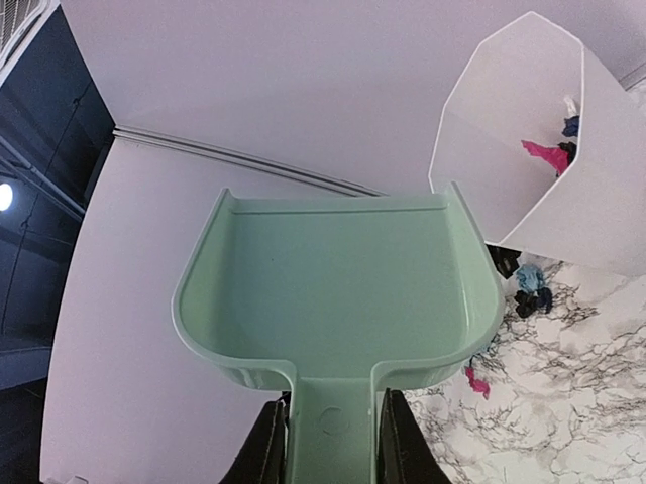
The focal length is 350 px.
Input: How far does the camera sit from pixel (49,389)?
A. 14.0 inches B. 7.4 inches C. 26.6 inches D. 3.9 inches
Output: C
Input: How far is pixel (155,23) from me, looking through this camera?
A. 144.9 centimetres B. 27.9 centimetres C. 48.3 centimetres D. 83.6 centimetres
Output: C
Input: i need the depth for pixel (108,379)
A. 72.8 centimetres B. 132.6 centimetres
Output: A
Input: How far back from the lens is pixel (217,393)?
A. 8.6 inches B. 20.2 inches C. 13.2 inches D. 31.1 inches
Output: D
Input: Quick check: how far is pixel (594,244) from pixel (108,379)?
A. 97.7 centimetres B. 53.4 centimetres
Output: A
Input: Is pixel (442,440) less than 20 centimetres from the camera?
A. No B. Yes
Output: A
